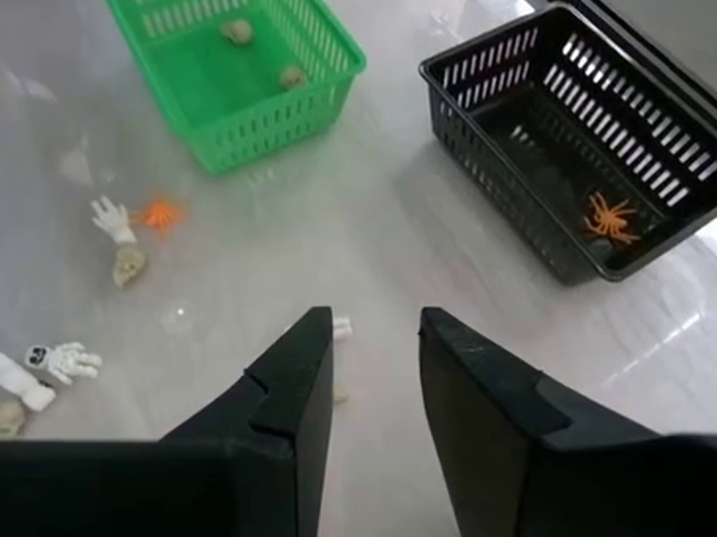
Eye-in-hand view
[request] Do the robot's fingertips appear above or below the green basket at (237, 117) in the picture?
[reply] below
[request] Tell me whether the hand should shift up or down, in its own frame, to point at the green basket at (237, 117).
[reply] up
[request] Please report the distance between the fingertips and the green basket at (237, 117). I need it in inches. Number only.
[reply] 7.6
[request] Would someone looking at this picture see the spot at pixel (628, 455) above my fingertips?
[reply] no
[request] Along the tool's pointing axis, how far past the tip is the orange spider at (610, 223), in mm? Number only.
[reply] 190
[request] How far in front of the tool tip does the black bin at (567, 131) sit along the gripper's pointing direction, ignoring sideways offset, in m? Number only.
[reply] 0.244
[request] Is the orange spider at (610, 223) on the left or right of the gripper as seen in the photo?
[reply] right
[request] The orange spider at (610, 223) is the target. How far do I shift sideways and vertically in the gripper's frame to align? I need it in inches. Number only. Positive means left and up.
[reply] [-5.9, -1.4]
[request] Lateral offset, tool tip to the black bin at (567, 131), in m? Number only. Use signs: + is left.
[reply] -0.139
